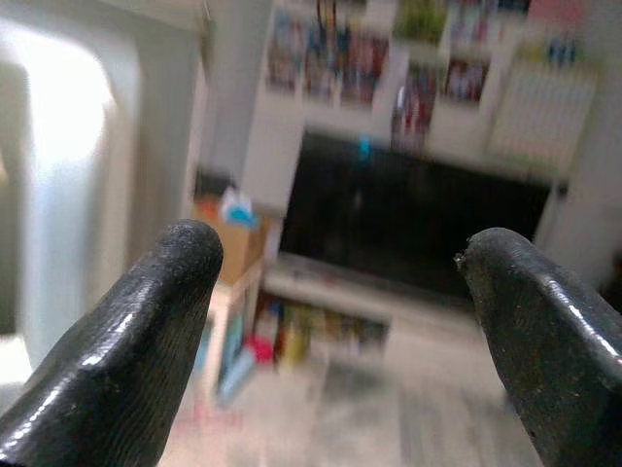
A string stretched from the surface at (x=173, y=387) to the surface at (x=548, y=351) would measure 0.069 m.
The real-world distance between the surface at (x=209, y=281) and the surface at (x=515, y=320) is approximately 0.065 m.
Looking through the camera, the surface at (x=515, y=320) is about 0.077 m away.
